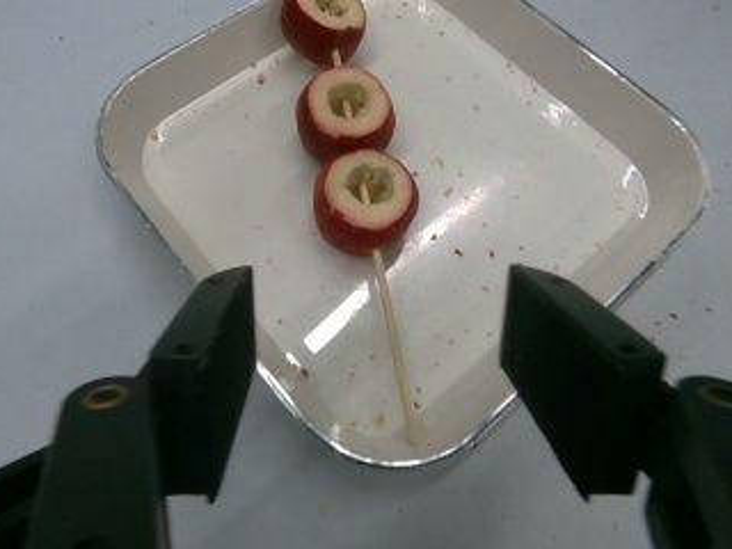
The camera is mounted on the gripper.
Determine whether pixel column 582, row 309 is positioned at a distance of less than 0.06 meters from the camera. Reply YES or NO. -> NO
Estimate the camera's range to pixel column 417, row 504. Answer in metres. Tell me briefly. -> Pixel column 417, row 504 is at a depth of 0.133 meters.
Which is the closer of the two, pixel column 10, row 435 or pixel column 634, row 165? Use a full sentence. -> When pixel column 10, row 435 and pixel column 634, row 165 are compared by distance to the camera, the closer is pixel column 10, row 435.
Assess if pixel column 540, row 319 is at a larger distance from the camera than pixel column 431, row 335. Reply YES or NO. -> NO
distance camera pixel column 458, row 369
Answer in metres. Use a full sentence. -> The distance between the lens and pixel column 458, row 369 is 0.145 meters.
Estimate the distance that separates pixel column 417, row 504 and pixel column 540, row 319. Answer in metres. Use a full sentence. -> distance from pixel column 417, row 504 to pixel column 540, row 319 is roughly 0.072 meters
